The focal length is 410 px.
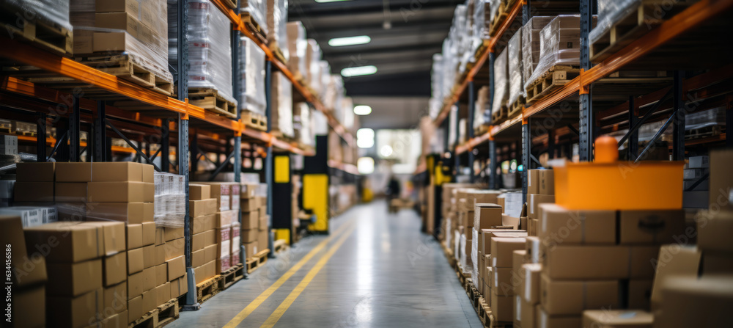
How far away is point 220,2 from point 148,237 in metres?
3.38

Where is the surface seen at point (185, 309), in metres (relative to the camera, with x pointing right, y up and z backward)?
(-2.08, -1.67, -4.74)

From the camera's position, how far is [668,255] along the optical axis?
254 centimetres

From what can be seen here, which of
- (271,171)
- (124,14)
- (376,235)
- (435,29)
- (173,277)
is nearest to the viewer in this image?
(124,14)

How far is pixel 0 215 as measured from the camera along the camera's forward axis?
8.68 feet

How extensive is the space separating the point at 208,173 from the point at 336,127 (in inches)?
422

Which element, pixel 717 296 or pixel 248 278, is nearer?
pixel 717 296

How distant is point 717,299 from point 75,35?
489 cm

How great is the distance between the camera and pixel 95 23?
3656 millimetres

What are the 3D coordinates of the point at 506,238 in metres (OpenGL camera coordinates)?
(1.34, -0.72, -3.96)

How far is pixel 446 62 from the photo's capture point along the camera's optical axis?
11.4 m

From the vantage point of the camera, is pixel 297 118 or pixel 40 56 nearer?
pixel 40 56

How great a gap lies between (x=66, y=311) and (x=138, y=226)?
0.91 metres

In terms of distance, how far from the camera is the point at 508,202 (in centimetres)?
530

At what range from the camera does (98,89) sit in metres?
3.79

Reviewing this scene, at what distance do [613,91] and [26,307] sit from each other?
203 inches

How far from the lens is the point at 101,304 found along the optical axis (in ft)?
10.8

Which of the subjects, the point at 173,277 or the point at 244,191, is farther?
the point at 244,191

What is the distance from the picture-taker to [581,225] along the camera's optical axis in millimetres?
2803

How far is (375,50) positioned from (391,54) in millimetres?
1208

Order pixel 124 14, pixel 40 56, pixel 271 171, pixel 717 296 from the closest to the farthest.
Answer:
pixel 717 296, pixel 40 56, pixel 124 14, pixel 271 171

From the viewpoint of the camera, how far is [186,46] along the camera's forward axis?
4816 mm

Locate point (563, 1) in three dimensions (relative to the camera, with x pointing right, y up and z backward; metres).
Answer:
(2.47, 2.03, -5.18)
